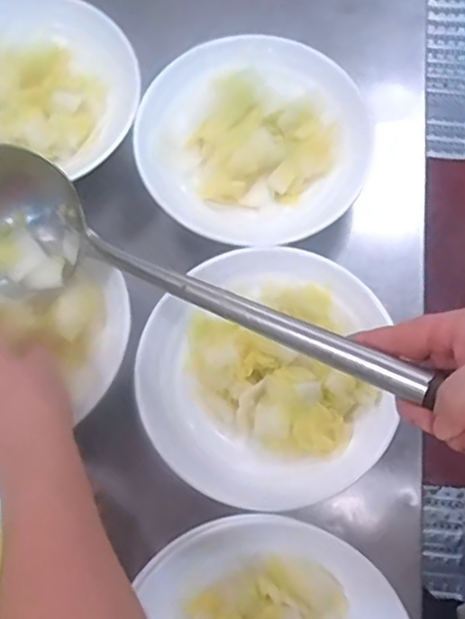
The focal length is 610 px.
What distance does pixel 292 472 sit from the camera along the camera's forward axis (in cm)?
50.9

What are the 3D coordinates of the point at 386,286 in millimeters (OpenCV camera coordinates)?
(154, -23, 603)

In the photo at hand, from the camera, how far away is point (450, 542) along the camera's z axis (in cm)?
126.6

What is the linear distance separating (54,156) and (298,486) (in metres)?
0.387

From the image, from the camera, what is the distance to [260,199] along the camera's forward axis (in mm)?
596

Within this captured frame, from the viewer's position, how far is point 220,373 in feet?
1.708

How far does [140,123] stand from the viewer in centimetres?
57.9

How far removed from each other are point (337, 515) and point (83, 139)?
16.94 inches

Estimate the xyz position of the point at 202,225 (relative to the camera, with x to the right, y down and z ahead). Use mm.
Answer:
(-27, -75, 560)

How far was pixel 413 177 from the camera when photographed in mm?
645

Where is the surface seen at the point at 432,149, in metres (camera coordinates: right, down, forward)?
(0.505, -0.403, 1.532)

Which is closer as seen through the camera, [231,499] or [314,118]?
[231,499]

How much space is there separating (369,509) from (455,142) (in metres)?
1.208

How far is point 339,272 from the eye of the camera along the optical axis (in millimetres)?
537

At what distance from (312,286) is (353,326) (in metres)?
0.051

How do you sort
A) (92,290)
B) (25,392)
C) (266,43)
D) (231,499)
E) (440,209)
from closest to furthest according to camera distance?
1. (25,392)
2. (231,499)
3. (92,290)
4. (266,43)
5. (440,209)

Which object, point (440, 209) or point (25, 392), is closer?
point (25, 392)

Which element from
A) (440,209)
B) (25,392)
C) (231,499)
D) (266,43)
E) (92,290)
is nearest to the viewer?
(25,392)

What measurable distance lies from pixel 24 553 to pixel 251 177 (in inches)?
15.23

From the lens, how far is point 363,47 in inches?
27.15

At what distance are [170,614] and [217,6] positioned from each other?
635 mm

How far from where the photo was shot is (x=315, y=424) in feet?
1.634

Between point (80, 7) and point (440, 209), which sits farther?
point (440, 209)
